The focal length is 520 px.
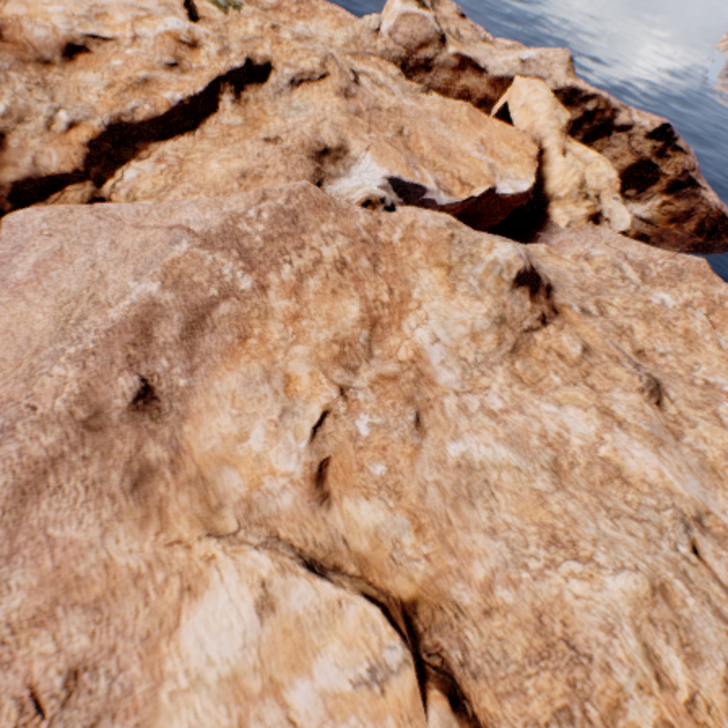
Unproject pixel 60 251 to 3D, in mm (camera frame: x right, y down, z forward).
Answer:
(-12416, -4644, 20310)

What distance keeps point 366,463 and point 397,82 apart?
40.3 m

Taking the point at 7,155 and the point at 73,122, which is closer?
the point at 7,155

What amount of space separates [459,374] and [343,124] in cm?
1729

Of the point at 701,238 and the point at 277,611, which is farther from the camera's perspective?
the point at 701,238

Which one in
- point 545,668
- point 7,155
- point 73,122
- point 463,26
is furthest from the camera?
point 463,26

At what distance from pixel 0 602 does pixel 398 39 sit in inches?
2271

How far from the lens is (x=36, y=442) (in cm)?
1398

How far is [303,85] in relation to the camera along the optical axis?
3502cm

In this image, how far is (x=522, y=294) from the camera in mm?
26232

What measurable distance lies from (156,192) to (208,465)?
16.9 meters

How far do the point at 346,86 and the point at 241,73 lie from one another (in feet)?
26.4

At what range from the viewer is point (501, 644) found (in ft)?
51.7

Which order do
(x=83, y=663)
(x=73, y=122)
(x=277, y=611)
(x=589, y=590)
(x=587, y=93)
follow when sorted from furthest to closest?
(x=587, y=93)
(x=73, y=122)
(x=589, y=590)
(x=277, y=611)
(x=83, y=663)

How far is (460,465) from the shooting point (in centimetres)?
1987

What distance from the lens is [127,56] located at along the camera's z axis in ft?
96.5

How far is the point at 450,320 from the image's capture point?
24.5 m

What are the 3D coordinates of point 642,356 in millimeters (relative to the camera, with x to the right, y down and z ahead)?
(15599, -535, 30240)

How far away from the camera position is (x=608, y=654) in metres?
15.1

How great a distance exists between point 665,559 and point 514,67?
53.7 meters

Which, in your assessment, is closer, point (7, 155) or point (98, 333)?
point (98, 333)

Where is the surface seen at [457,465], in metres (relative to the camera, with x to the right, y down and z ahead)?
(3.40, 3.69, 19.85)

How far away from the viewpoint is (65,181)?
24.0m
